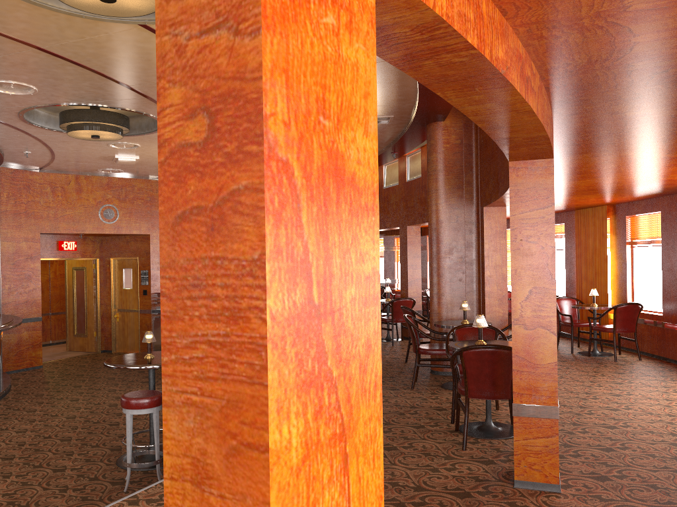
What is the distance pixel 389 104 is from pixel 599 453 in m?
4.17

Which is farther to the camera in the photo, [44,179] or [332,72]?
[44,179]

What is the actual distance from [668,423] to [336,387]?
501 cm

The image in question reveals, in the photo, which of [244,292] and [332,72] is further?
[332,72]

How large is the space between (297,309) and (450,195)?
21.4 ft

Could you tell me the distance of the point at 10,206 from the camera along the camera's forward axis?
10.1m

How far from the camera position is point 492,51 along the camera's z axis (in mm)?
1825

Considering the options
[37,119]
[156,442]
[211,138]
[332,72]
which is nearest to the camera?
[211,138]

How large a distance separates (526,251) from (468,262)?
3.63m

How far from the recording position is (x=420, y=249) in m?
10.6

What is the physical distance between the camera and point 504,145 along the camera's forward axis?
3153 millimetres

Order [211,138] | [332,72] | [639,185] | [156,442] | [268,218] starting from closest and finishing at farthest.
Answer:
[268,218], [211,138], [332,72], [156,442], [639,185]

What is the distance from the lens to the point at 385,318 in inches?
394

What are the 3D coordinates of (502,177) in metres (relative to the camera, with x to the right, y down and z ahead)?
(1.58, -0.81, 5.64)

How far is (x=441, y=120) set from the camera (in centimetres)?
721

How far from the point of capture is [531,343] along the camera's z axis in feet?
12.0

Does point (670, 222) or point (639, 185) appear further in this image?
point (670, 222)

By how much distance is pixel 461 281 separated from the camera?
7261 millimetres

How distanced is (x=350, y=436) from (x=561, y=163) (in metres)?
4.51

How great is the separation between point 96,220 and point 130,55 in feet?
22.8

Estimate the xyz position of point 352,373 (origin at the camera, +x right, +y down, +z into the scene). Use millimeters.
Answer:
(25, 212, 1103)

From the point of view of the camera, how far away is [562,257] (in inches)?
423

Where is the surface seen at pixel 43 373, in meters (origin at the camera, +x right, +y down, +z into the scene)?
(-5.05, 1.92, 10.03)
